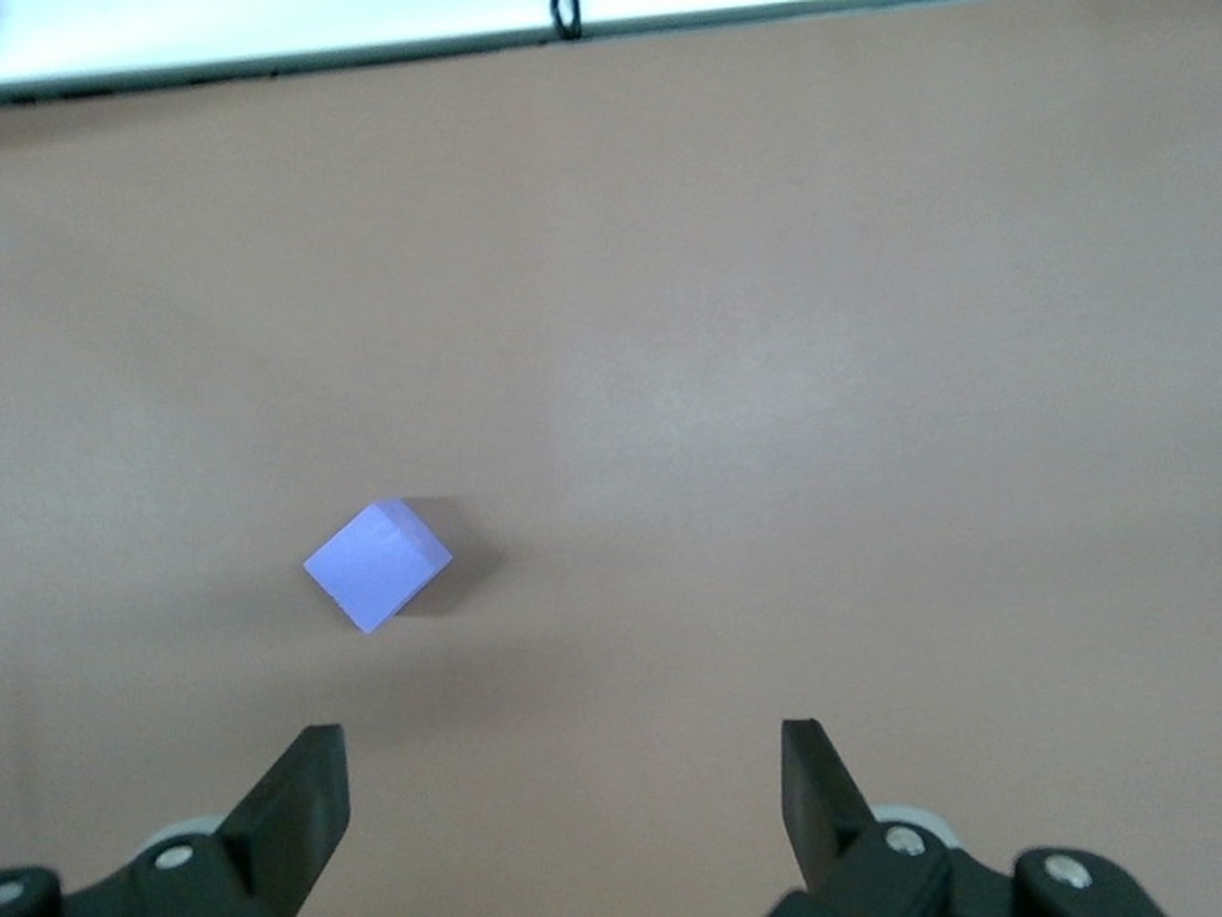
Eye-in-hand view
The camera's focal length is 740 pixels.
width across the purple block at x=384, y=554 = 7 cm
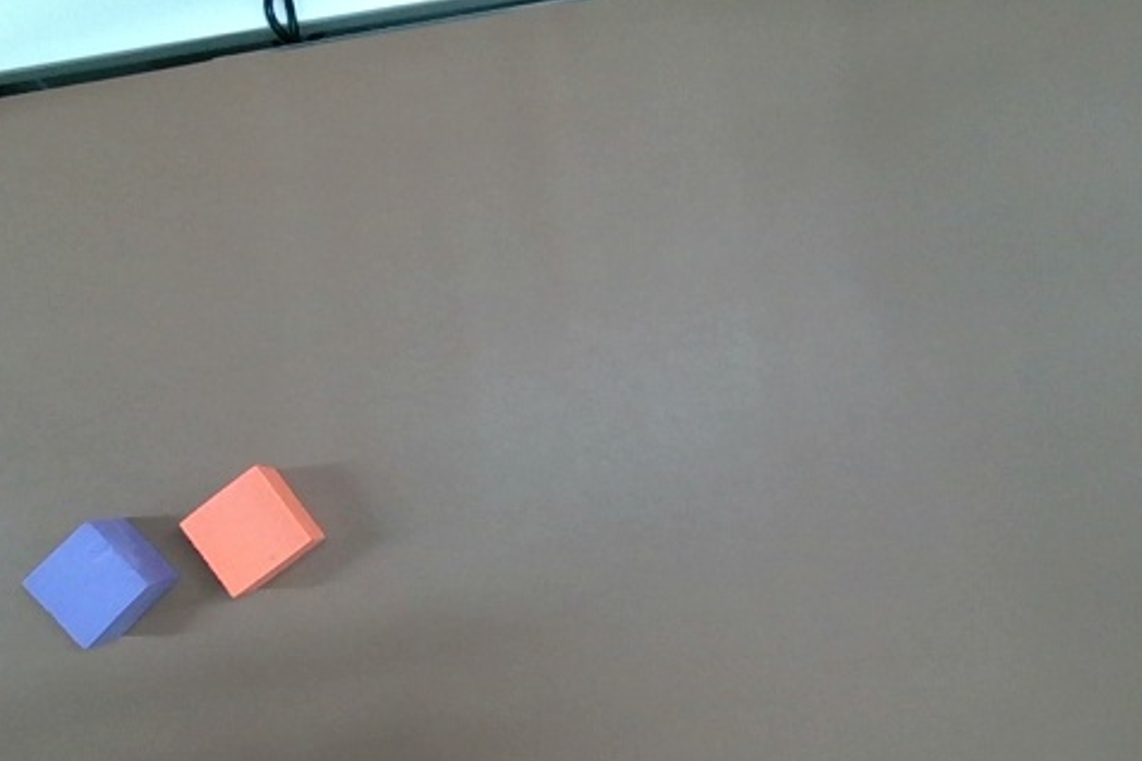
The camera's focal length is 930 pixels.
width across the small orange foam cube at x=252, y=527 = 7 cm
